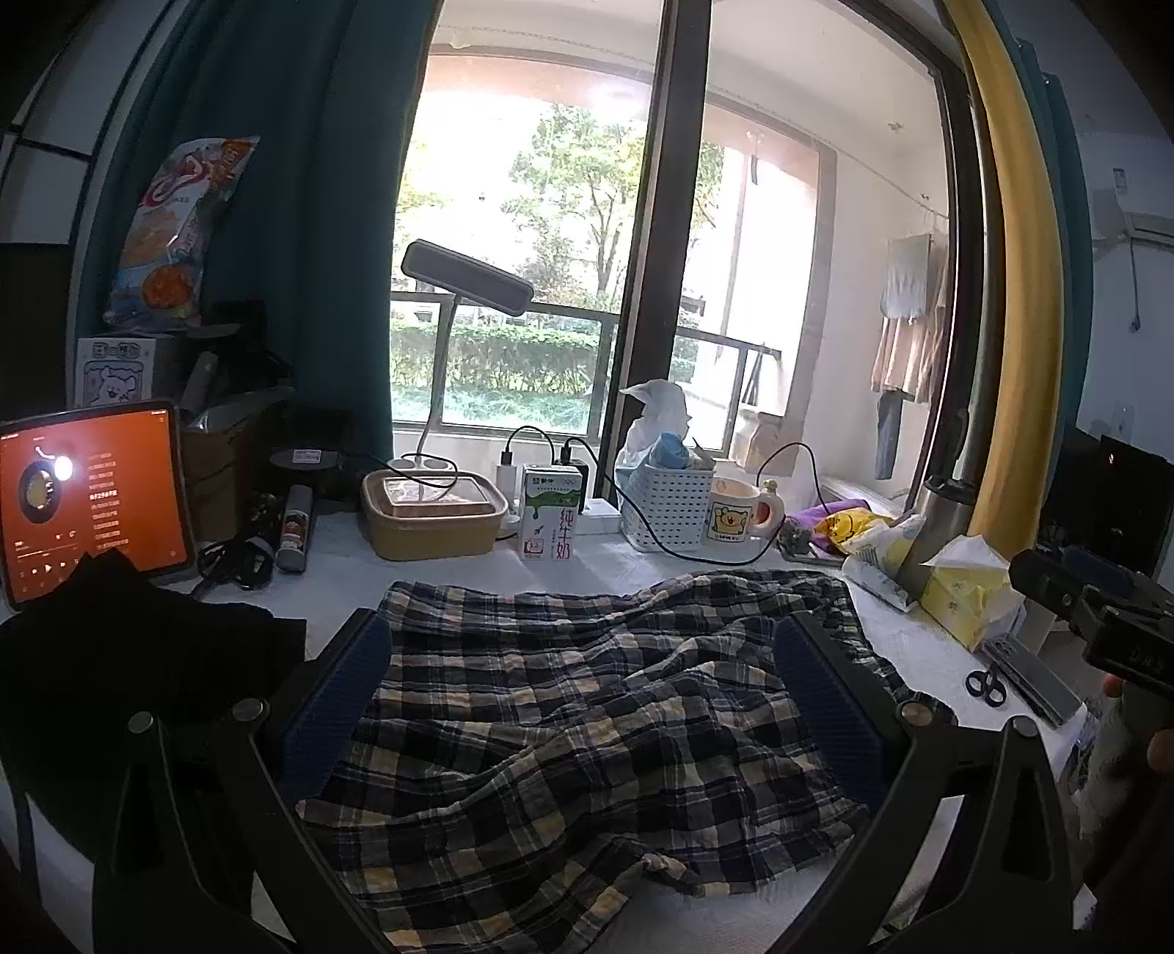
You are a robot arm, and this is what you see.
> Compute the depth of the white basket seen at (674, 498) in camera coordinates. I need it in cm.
Estimated at 55.8 cm.
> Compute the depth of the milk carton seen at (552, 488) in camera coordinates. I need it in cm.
Estimated at 49.9 cm.
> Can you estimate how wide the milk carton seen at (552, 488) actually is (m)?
Around 0.062 m, I'd say.
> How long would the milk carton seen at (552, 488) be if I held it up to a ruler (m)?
Roughly 0.110 m at its longest.
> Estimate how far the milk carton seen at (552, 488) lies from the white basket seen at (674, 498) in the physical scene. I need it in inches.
approx 6.3 in
